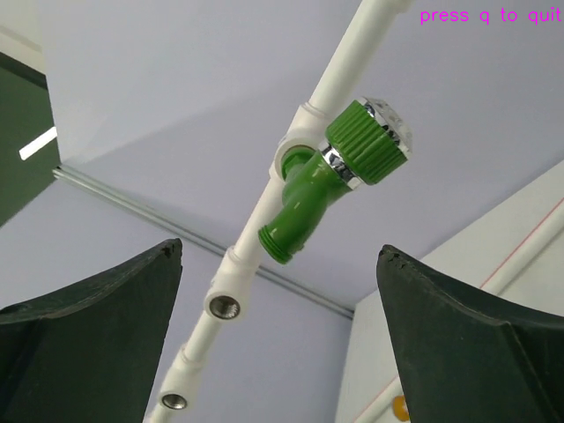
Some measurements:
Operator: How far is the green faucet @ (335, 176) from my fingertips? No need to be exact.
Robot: Close to 51 millimeters.
